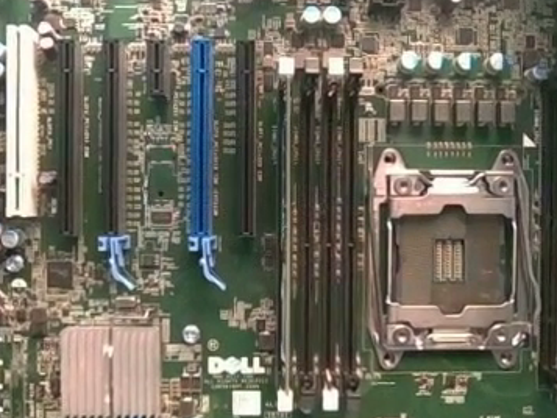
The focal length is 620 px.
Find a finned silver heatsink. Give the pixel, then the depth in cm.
(109, 371), 28.0 cm
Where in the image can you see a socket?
(447, 255)
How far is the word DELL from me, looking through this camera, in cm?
about 28.9 cm
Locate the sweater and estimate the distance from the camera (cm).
I can't tell, because I don't see any sweater.
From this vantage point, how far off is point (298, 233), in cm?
about 28.7 cm
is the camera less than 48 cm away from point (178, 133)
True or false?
true
